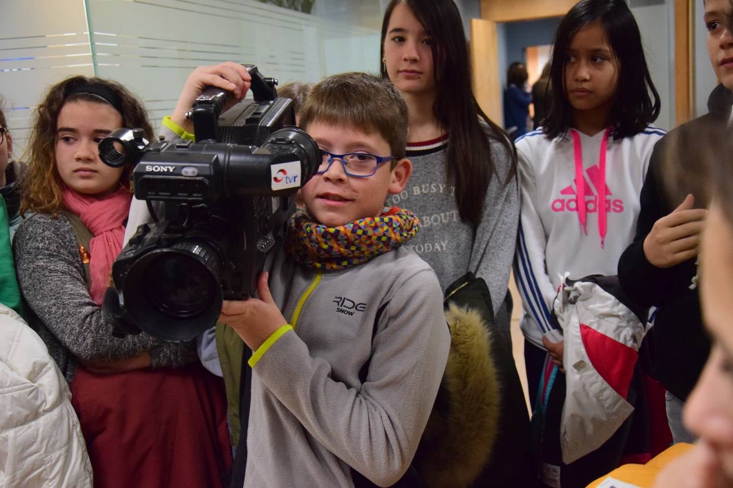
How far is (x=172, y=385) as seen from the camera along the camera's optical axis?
135cm

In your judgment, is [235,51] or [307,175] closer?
[307,175]

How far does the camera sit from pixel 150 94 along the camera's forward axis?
6.95ft

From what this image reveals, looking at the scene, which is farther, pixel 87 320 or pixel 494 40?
pixel 494 40

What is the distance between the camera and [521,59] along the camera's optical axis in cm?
933

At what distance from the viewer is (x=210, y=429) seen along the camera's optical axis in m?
1.39

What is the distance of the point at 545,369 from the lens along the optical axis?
154cm

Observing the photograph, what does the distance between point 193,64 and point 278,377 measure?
1.73 metres

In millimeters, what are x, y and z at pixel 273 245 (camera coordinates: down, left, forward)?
(2, 136, 916)

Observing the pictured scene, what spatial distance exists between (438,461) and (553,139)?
2.92ft

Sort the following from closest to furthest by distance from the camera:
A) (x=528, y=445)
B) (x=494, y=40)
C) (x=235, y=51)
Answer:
(x=528, y=445) → (x=235, y=51) → (x=494, y=40)

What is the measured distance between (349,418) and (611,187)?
38.6 inches

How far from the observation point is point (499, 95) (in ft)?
25.5

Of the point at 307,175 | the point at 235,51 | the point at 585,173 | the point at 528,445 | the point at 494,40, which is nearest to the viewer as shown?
the point at 307,175

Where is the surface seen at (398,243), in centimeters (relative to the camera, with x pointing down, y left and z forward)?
(0, -5, 101)

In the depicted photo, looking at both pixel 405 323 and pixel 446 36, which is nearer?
pixel 405 323

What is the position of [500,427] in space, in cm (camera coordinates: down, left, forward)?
(37, -27, 126)

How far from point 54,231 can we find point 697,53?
175 centimetres

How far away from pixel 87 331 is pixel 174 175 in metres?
0.68

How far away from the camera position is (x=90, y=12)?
1918mm

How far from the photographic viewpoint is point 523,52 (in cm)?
926

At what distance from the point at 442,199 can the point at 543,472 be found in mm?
681

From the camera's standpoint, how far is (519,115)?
734 centimetres
